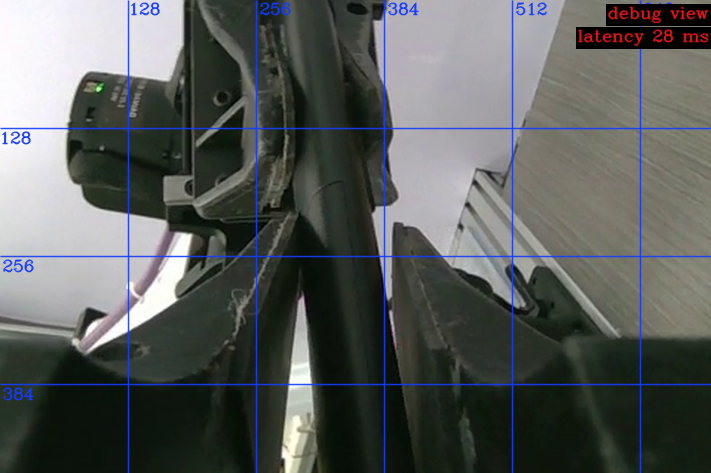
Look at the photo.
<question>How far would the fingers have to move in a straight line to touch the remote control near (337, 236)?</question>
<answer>Estimated at 18 mm.</answer>
